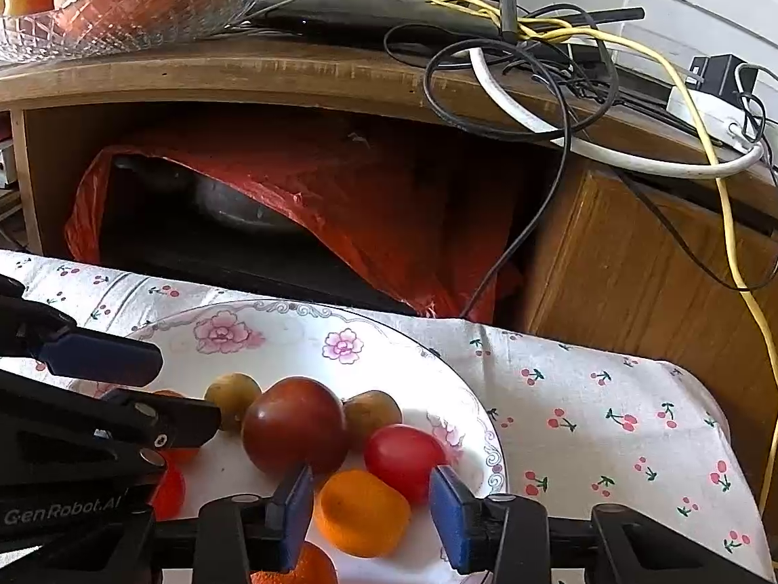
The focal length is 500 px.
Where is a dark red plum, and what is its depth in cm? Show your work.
Pixel: (295, 434)
Edge pixels: (241, 428), (346, 423)
Span in pixels = sqrt((346 - 241)^2 + (428 - 423)^2) = 105 px
True span: about 4.0 cm
Distance from the camera = focal length * true span / span in pixels = 500 * 4.0 / 105 = 19.0 cm
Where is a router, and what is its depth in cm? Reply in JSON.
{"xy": [507, 32], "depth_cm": 31.6}
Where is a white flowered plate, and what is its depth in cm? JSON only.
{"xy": [305, 324], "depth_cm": 24.2}
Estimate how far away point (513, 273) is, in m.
0.401
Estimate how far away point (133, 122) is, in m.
0.372
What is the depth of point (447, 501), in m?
0.107
